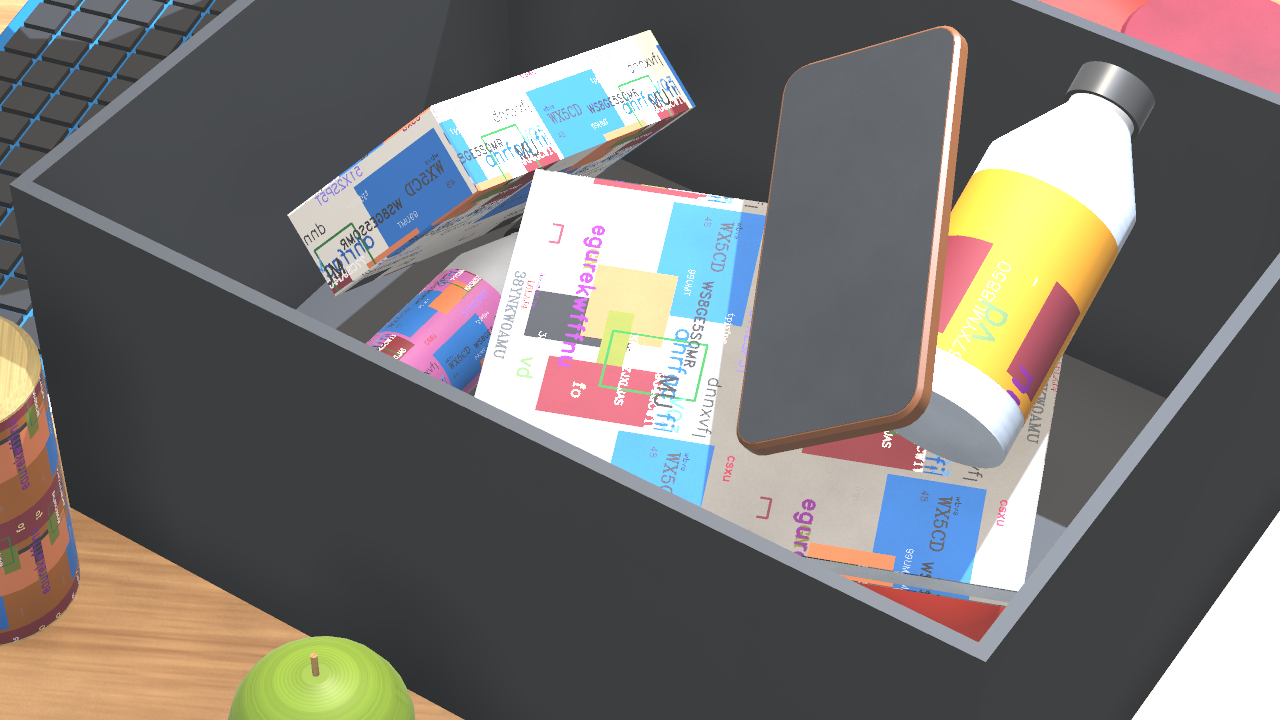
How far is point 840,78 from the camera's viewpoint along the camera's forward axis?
3.725 ft

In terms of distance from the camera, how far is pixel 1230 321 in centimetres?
105.9

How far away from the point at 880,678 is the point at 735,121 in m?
0.39

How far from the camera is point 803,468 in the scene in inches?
43.74

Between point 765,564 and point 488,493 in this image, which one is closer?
point 765,564

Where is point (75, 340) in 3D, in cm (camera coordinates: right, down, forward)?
(-21.0, -0.7, 114.9)

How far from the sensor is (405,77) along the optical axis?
130.7 centimetres

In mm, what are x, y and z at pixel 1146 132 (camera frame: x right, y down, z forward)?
(194, -87, 1188)

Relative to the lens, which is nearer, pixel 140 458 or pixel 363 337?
pixel 140 458

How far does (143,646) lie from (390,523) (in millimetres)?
138

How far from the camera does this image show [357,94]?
127.9 centimetres

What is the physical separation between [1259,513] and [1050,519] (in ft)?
0.27

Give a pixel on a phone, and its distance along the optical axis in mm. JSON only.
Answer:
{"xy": [854, 245], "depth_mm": 1092}

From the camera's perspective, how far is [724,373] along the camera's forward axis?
1.13 meters

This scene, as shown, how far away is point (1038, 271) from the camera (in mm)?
1074

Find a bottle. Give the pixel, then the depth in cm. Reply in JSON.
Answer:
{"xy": [1029, 262], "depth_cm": 107.3}

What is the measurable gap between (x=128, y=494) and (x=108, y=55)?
287mm

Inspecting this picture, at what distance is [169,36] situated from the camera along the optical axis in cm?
141.5

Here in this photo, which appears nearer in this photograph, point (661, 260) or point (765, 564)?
point (765, 564)
